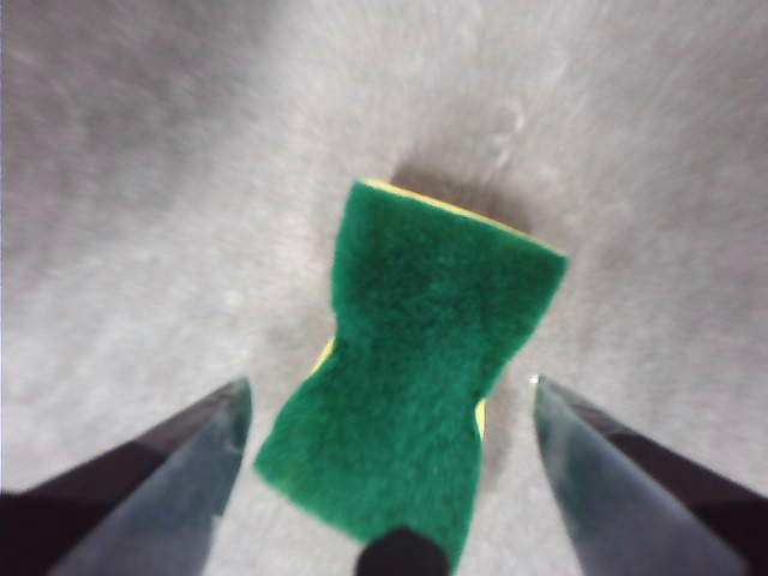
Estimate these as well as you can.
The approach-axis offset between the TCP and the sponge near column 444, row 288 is 0.030 m.
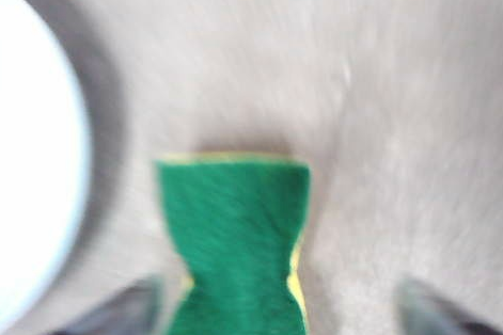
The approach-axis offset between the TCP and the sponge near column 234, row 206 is 0.065 m.
